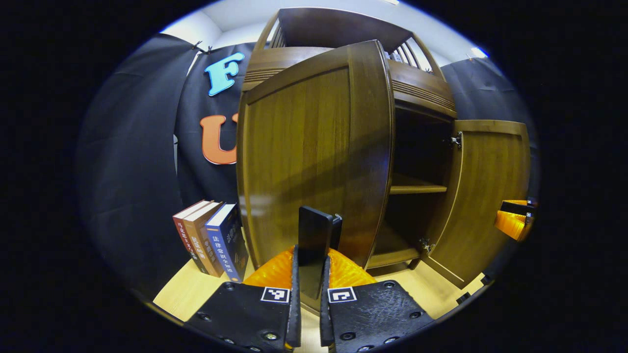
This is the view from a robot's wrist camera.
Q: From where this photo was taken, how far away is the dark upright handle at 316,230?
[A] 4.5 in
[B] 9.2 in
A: A
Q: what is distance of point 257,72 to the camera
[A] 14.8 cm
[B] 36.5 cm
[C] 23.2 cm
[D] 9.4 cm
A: C
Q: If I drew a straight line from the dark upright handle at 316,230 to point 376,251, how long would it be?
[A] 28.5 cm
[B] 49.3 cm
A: B
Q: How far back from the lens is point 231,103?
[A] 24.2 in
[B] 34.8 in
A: A
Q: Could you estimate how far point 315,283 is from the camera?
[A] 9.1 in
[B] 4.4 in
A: B
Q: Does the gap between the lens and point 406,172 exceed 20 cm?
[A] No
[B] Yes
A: B
